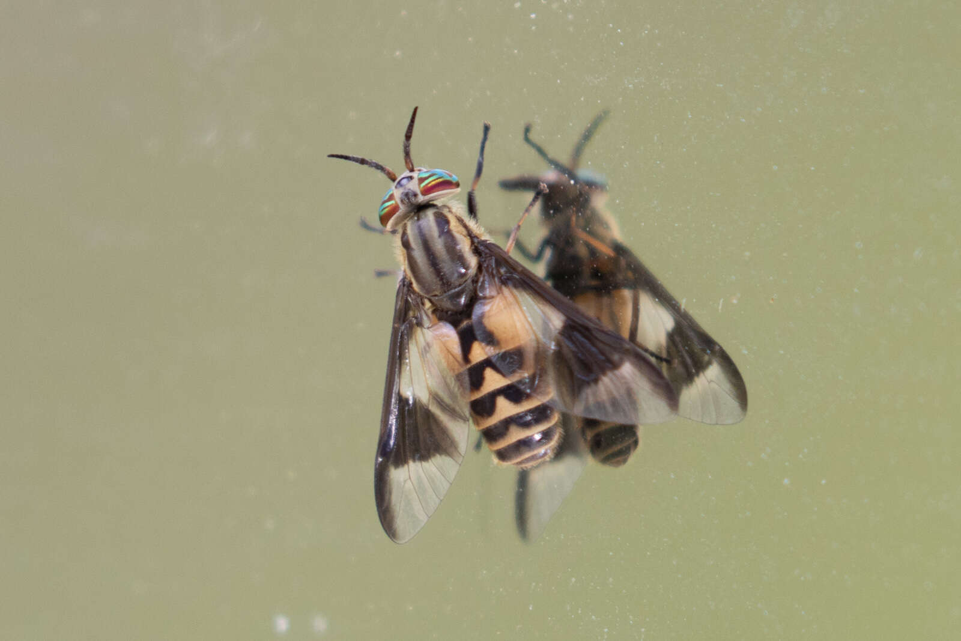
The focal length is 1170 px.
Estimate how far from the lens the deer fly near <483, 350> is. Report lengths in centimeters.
about 3.4 cm
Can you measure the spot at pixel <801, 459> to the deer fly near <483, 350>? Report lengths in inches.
about 0.4 in
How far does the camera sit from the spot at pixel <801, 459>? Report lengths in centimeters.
about 3.0 cm
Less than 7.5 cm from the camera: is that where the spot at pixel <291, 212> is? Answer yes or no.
yes
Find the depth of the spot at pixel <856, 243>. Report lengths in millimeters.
about 29 mm
